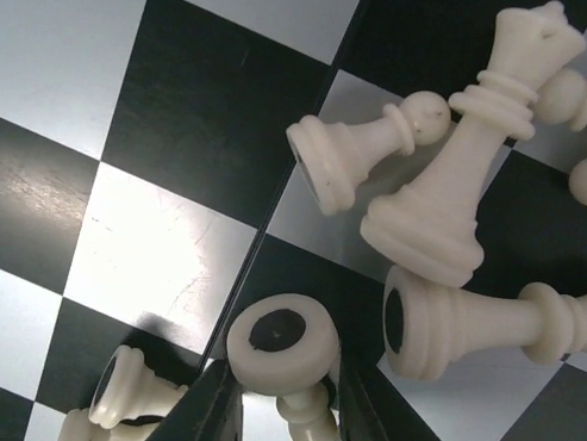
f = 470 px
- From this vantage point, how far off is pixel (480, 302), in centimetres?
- Approximately 7.5 centimetres.
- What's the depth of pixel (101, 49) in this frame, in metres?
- Estimated at 0.077 metres.
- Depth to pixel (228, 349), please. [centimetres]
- Around 8.7 centimetres.
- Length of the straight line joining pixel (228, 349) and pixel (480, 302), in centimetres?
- About 4.5 centimetres apart.
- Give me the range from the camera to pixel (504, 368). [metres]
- Roughly 0.093 metres from the viewpoint.
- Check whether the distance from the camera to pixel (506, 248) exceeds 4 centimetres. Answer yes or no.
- Yes.
